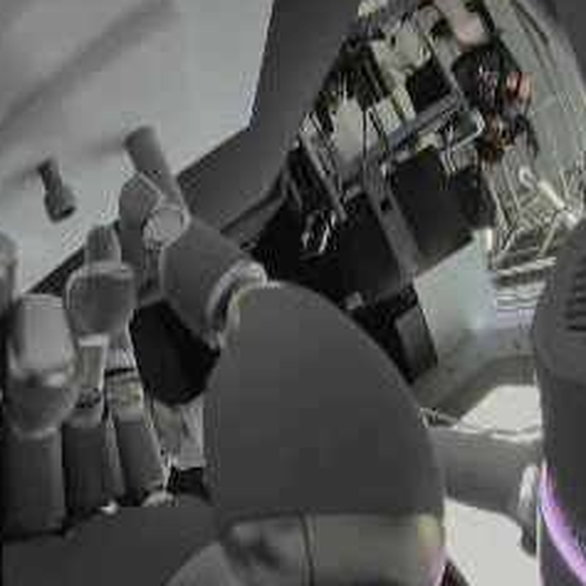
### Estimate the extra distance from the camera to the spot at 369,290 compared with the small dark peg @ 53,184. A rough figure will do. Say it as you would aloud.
One hundred eighteen centimetres

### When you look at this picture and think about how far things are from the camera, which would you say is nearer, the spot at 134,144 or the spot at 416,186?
The spot at 134,144

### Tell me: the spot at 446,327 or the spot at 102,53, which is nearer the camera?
The spot at 102,53

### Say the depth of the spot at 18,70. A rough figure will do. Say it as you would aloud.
Seven centimetres

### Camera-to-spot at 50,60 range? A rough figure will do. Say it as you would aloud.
Eight centimetres

